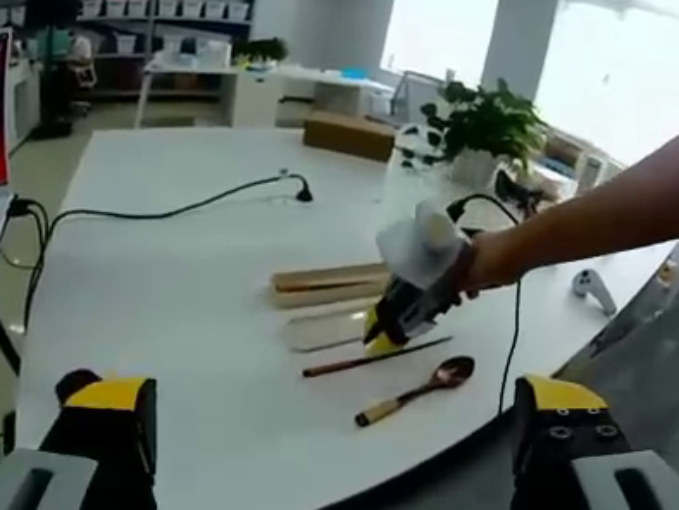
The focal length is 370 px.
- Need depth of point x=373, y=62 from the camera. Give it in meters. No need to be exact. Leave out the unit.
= 4.5
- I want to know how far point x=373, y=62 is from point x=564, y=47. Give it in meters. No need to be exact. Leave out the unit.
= 2.9
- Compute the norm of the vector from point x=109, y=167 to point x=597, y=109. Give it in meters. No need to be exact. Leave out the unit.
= 2.9
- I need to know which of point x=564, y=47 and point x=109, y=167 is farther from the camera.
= point x=564, y=47
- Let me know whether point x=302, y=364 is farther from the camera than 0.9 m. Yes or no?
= No
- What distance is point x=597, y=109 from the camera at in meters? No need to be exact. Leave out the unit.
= 2.0
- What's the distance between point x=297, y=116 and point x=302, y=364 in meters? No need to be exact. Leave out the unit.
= 3.9
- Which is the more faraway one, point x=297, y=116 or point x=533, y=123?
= point x=297, y=116
